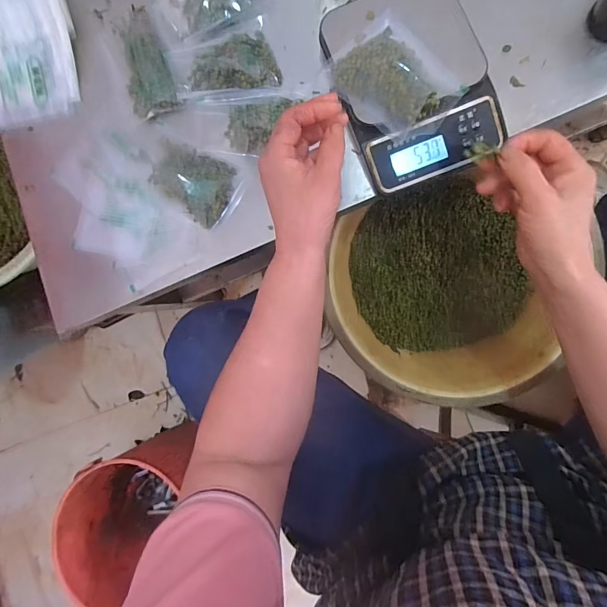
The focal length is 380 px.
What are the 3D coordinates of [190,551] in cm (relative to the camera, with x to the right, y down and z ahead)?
(-7.2, 16.0, 28.1)

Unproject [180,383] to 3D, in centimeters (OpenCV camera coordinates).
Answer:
(-13.1, 8.3, 44.3)

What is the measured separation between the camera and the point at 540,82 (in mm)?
387

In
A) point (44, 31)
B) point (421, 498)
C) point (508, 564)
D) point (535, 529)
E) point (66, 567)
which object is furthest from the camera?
point (66, 567)

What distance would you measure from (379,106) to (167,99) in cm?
28.6

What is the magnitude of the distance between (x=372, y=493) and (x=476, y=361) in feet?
0.922

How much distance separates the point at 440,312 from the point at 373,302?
0.116 meters

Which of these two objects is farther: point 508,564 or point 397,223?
point 397,223

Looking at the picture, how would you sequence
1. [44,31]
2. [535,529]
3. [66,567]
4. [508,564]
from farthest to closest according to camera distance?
[66,567], [44,31], [535,529], [508,564]

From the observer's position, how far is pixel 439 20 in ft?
1.186

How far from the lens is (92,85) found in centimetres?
51.2

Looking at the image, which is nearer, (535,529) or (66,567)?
(535,529)

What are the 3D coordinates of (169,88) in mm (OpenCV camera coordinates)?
(-171, -277, 477)

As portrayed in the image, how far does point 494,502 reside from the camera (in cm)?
36.5

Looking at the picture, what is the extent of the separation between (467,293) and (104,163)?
567 millimetres

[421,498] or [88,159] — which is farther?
[88,159]

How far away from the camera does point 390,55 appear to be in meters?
0.343

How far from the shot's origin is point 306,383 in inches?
14.30

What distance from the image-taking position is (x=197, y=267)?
0.485 meters

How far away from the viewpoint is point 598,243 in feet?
1.541

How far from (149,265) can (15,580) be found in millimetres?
1163

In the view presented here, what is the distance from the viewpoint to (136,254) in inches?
19.75

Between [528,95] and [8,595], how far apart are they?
1631 mm
